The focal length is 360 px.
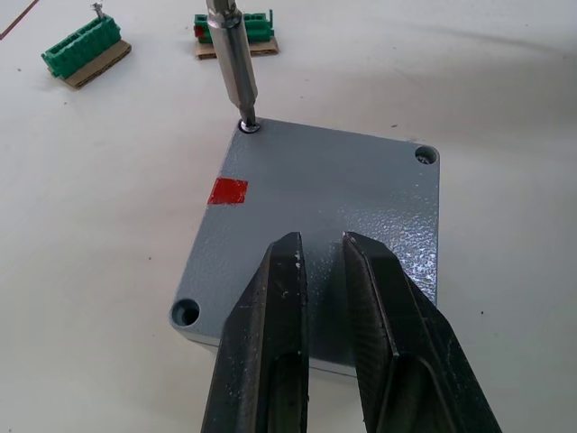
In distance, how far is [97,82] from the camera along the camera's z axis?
8.40 inches

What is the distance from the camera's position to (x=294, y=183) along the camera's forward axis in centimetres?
11.2

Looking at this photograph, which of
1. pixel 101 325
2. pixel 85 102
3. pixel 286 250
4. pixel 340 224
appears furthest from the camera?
pixel 85 102

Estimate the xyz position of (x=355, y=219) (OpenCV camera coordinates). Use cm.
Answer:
(2.0, 0.1, 10.7)

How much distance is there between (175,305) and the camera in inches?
3.68

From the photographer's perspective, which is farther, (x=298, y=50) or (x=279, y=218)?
(x=298, y=50)

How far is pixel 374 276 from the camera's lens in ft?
0.24

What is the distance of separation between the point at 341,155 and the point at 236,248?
1.82 inches

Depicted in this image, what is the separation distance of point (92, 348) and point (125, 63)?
6.75 inches

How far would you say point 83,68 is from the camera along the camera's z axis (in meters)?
0.21

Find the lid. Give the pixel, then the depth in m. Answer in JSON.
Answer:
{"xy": [324, 208], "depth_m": 0.108}

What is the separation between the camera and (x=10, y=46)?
0.23 meters

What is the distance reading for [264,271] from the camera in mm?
77

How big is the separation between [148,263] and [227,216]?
0.07 meters

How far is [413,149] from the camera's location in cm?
11.9

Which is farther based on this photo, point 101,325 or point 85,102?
point 85,102

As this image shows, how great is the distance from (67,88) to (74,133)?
0.04 meters

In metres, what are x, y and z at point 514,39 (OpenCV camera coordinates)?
(0.144, -0.113, 0.224)
